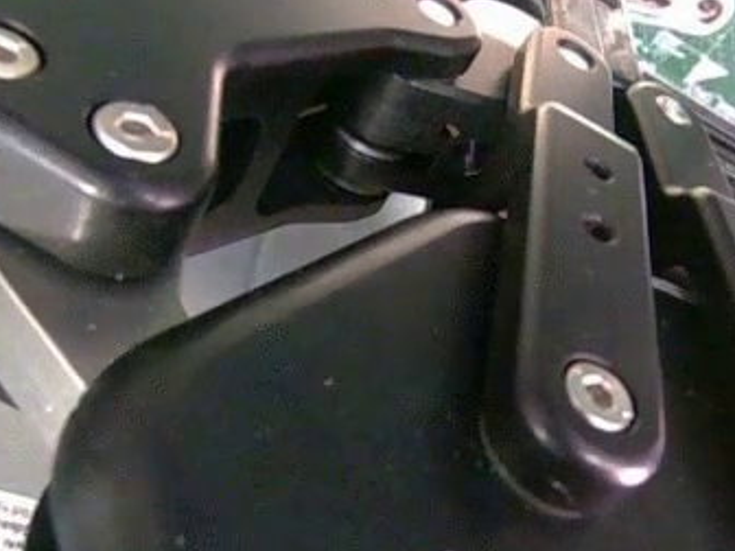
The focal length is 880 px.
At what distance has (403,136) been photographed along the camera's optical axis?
0.359 feet

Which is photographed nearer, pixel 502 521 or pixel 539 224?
pixel 502 521

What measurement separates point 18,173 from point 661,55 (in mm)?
133

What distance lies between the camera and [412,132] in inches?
4.29

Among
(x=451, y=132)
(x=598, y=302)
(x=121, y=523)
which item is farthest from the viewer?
(x=451, y=132)

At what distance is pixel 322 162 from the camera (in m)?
0.112

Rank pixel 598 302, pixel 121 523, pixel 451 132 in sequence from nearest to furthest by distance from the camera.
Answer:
1. pixel 121 523
2. pixel 598 302
3. pixel 451 132

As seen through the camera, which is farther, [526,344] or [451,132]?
[451,132]

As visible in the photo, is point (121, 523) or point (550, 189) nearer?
point (121, 523)

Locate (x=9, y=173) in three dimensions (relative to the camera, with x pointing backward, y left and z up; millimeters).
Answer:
(-71, 27, 8)

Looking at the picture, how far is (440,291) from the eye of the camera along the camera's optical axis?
7.5 cm

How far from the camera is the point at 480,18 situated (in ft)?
0.395

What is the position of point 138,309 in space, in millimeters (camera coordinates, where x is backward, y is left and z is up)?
(-74, 19, -3)

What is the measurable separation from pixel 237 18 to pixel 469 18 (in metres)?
0.034

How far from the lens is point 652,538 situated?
0.062 metres

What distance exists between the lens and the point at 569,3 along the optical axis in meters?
0.130

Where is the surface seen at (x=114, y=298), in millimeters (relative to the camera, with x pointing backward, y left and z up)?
(-74, 20, -2)

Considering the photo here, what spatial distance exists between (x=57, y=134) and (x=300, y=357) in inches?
1.03

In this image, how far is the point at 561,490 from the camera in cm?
6.0

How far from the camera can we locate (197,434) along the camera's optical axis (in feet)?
0.183
